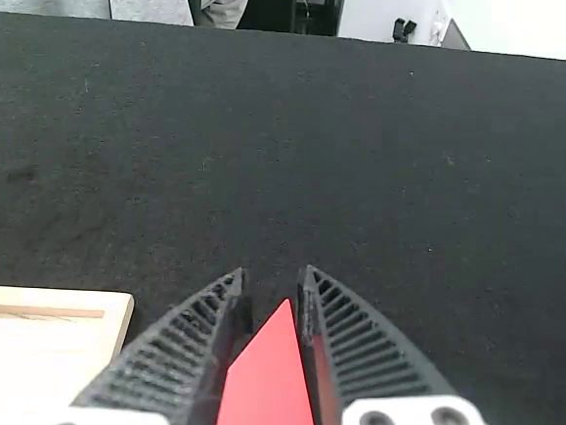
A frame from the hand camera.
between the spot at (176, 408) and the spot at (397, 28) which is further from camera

Probably the spot at (397, 28).

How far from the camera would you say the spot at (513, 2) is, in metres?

It's about 0.690 metres away.

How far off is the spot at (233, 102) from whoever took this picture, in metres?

0.312 metres.

